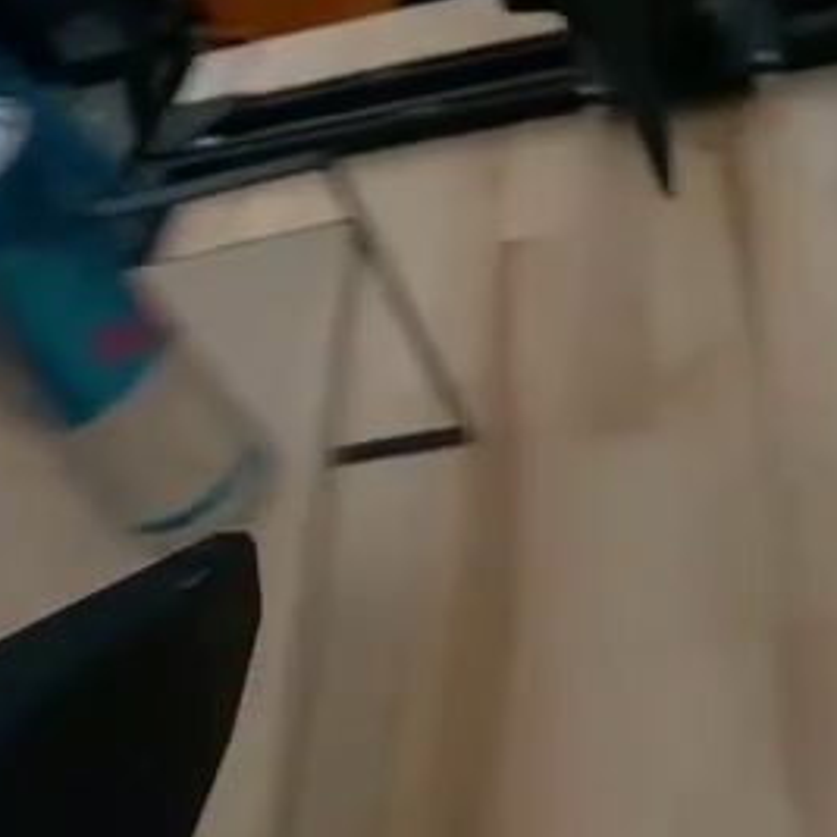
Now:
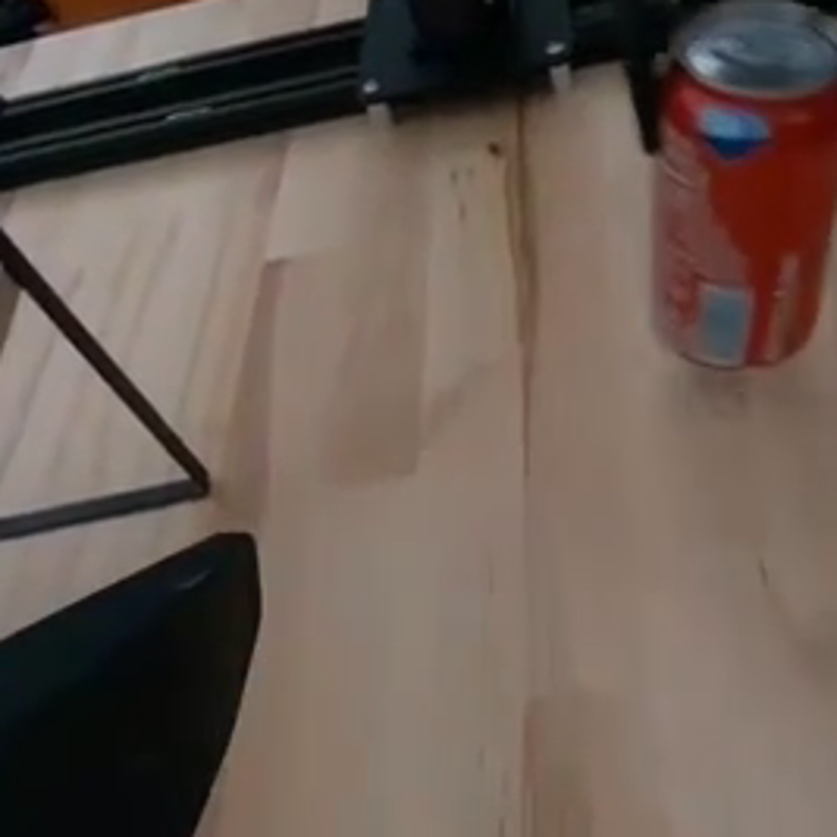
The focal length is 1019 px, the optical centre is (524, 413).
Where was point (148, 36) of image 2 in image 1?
[369, 40]
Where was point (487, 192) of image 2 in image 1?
[701, 185]
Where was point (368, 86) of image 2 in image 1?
[585, 88]
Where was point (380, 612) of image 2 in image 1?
[635, 544]
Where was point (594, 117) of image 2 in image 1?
[794, 119]
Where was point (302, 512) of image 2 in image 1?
[555, 458]
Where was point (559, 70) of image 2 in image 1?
[766, 76]
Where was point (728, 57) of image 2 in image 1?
moved
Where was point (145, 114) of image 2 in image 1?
[373, 110]
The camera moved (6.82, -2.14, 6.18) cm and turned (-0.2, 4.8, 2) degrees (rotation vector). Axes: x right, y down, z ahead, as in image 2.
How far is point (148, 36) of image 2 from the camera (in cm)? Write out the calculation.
Same point in image 1: (369, 40)
Lens distortion: small
Corrected for the turn = (369, 40) rotated by (0.2, -4.8, -2) degrees = (267, 37)
Parallax in x = 267 - 148 = 119 px
Pixels from centre = 267 - 524 = -257 px
Depth = (focal length * move right - pixels from centre * move ahead) / parallax = (1019 * 6.82 - (-257) * 6.18) / 119 = (6949.58 - (-1588.26)) / 119 = 8537.84 / 119 = 71.7 cm
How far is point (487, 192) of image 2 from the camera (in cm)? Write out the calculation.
Same point in image 1: (701, 185)
Lens distortion: small
Corrected for the turn = (701, 185) rotated by (0.2, -4.8, -2) degrees = (606, 179)
Parallax in x = 606 - 487 = 119 px
Pixels from centre = 606 - 524 = 82 px
Depth = (focal length * move right - pixels from centre * move ahead) / parallax = (1019 * 6.82 - 82 * 6.18) / 119 = (6949.58 - 506.76) / 119 = 6442.82 / 119 = 54.1 cm
